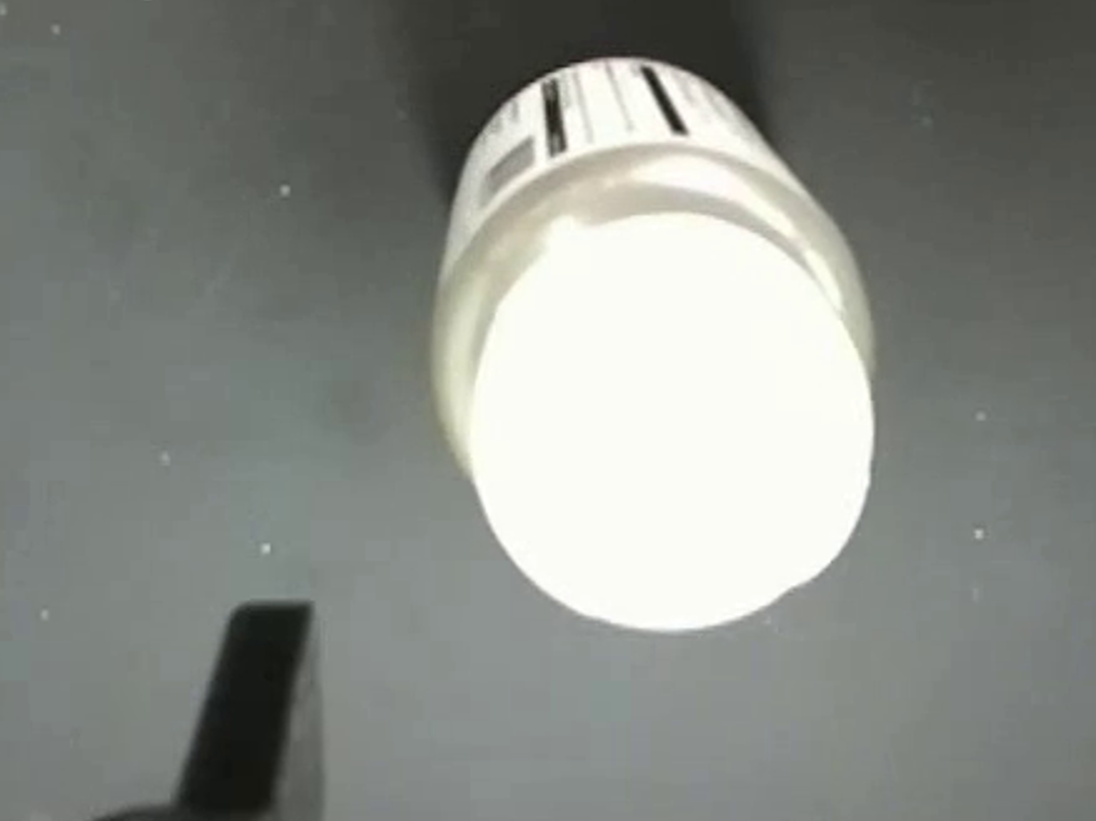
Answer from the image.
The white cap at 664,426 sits 18 cm from the camera.
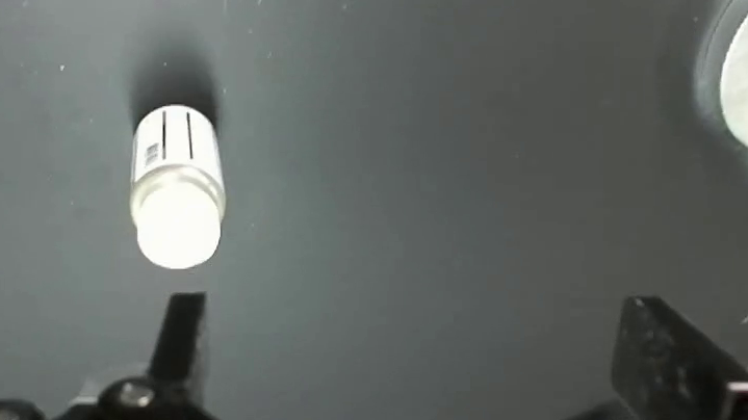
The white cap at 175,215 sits 38 cm from the camera.
